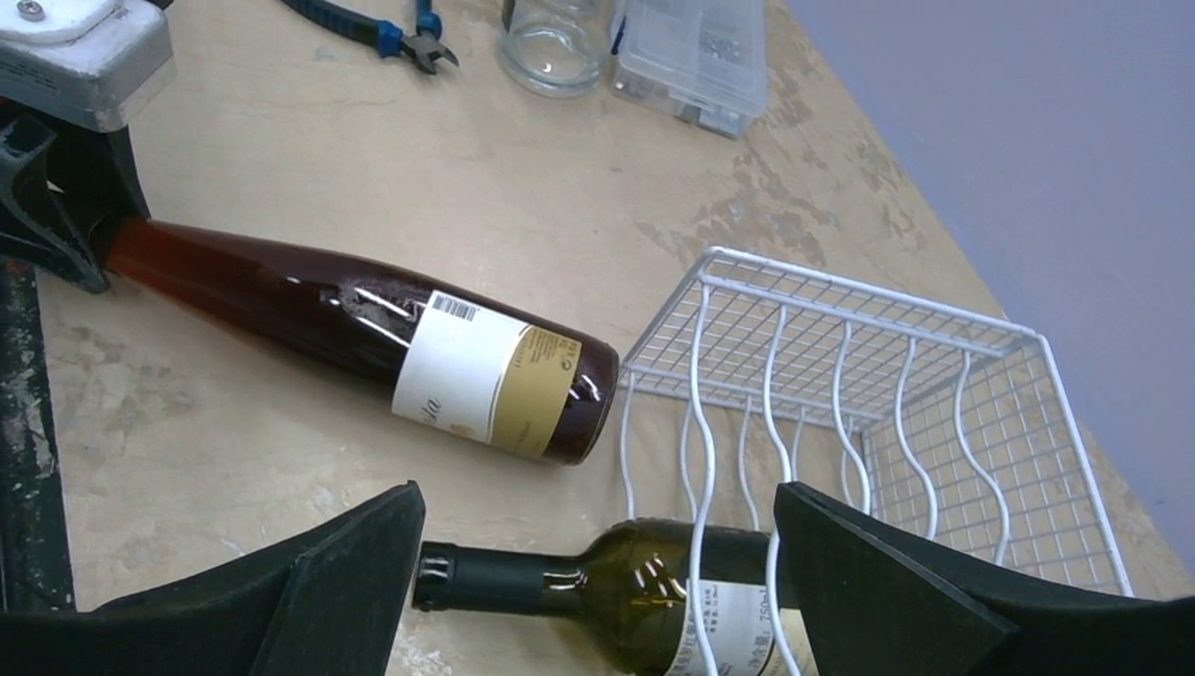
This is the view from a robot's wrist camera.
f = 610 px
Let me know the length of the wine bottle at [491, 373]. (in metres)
0.265
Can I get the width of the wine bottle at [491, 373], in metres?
0.055
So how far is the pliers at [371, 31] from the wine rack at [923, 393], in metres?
0.472
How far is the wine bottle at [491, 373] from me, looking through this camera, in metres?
0.295
